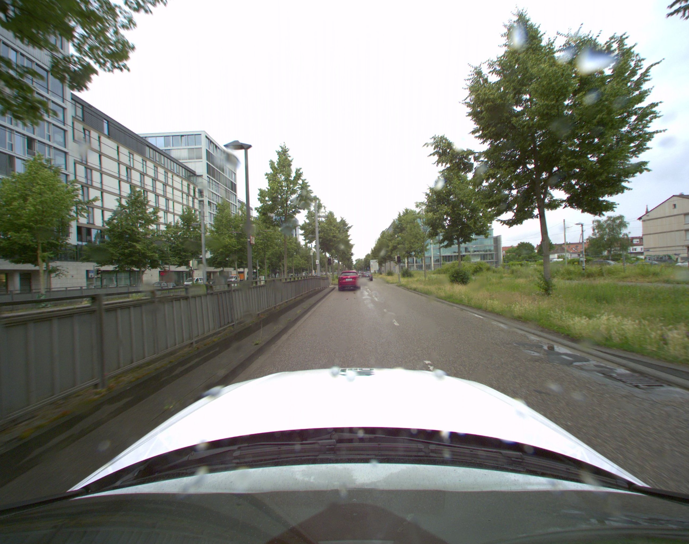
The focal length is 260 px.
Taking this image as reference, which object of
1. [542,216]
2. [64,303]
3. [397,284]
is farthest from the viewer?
[397,284]

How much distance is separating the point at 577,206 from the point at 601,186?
1.25 m

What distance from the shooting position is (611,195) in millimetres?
10306

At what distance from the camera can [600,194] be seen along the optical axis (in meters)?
9.44

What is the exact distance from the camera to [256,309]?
671 centimetres

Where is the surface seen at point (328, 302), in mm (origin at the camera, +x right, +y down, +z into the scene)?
(-1041, 1605, 13230)

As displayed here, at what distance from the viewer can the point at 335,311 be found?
32.2 ft

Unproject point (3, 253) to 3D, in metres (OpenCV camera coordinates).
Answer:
(-27.62, -1.38, 20.62)

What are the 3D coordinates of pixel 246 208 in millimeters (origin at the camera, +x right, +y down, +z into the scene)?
(-2650, -1571, 6652)

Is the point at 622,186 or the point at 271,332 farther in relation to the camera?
the point at 622,186

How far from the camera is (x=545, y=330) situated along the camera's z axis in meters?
6.25

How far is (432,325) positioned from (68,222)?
18162 millimetres

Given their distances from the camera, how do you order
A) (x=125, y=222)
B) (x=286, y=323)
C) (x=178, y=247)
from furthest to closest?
(x=178, y=247) > (x=125, y=222) > (x=286, y=323)

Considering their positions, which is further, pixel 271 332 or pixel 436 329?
pixel 436 329

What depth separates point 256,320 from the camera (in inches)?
247

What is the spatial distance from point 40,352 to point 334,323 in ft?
19.7

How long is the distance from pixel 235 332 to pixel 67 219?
14.4 m

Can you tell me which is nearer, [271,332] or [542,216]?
[271,332]

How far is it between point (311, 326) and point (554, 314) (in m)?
6.45

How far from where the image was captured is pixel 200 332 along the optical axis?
13.9ft

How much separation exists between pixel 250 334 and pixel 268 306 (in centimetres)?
195

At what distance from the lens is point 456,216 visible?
19770 millimetres

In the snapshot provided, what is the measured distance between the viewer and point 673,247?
47006 millimetres
